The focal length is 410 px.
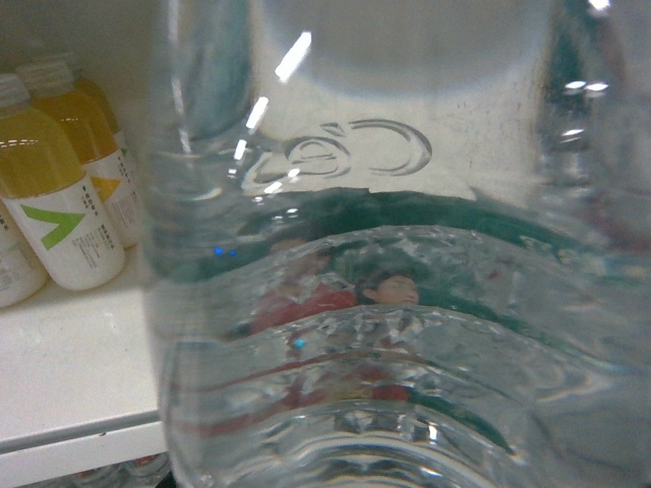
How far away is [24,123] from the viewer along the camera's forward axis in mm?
312

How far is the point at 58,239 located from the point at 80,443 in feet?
0.566

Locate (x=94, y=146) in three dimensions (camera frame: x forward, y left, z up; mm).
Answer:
(361, 212, 96)

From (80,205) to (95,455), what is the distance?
0.198 m

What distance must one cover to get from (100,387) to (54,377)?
4.4 centimetres

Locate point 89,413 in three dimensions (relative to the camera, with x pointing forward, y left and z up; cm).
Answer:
(27.1, 16.3, -10.7)

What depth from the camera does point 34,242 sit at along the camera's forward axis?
13.68 inches

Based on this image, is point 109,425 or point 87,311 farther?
point 87,311

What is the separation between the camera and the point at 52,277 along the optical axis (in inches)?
14.73

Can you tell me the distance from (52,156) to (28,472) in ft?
0.753

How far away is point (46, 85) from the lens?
333 millimetres

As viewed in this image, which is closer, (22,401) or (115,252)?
(22,401)

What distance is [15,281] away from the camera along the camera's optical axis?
0.363 metres

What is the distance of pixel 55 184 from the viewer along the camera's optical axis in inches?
12.82

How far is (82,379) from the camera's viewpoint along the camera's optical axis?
298 mm

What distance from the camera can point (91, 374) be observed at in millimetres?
301
